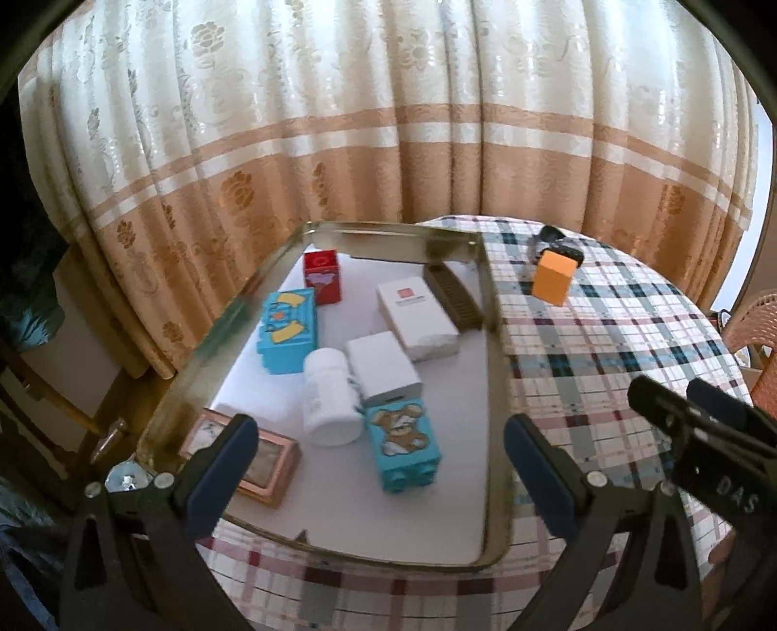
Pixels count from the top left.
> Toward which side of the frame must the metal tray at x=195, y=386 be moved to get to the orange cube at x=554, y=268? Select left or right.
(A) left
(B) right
B
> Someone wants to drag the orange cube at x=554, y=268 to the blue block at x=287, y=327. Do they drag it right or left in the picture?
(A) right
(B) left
B
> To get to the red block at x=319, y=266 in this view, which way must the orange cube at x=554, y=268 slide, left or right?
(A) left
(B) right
A
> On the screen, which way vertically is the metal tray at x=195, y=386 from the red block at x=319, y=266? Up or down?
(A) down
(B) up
A
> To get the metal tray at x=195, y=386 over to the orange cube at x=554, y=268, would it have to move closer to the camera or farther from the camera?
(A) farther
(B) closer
A
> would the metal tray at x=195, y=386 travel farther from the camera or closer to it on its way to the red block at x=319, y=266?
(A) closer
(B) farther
B
